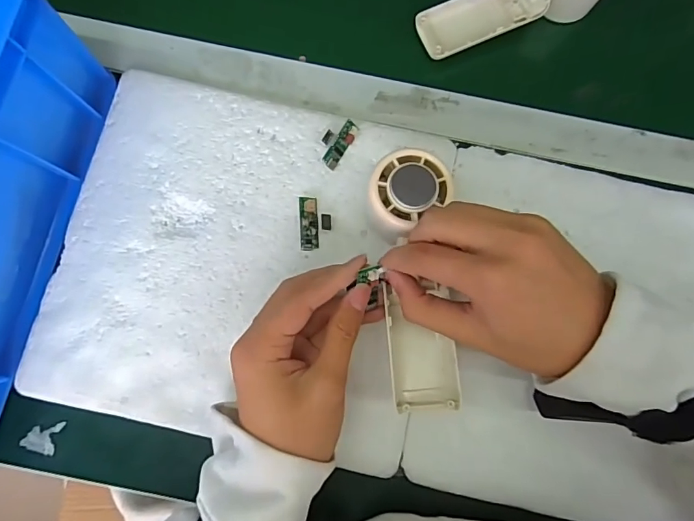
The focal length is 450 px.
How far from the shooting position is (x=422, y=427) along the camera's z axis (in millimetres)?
331

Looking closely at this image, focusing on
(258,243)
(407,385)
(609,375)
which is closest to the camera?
(609,375)

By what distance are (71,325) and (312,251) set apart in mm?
178

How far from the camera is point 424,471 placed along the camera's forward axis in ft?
1.071

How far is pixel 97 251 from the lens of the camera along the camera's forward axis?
331 millimetres

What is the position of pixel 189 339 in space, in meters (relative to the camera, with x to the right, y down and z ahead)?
(-0.112, 0.055, 0.327)

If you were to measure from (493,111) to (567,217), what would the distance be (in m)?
0.104

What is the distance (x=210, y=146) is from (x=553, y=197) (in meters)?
0.269

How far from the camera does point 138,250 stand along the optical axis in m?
0.332

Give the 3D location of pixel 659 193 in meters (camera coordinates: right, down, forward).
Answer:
(0.245, -0.054, 0.350)

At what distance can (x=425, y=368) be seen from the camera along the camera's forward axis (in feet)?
0.992

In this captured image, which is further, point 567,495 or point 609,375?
point 567,495

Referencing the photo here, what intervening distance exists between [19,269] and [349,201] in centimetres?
23.4

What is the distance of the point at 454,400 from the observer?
29.5 cm

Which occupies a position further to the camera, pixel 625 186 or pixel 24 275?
pixel 625 186

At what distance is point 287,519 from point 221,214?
0.662ft

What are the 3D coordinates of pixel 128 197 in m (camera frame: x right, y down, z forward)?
(-0.163, -0.048, 0.334)

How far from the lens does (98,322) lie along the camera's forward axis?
325 millimetres

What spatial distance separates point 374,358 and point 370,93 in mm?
210

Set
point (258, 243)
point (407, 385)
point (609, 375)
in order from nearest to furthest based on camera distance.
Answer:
1. point (609, 375)
2. point (407, 385)
3. point (258, 243)

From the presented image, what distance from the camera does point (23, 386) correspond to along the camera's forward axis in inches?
12.65

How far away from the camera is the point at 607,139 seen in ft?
1.210
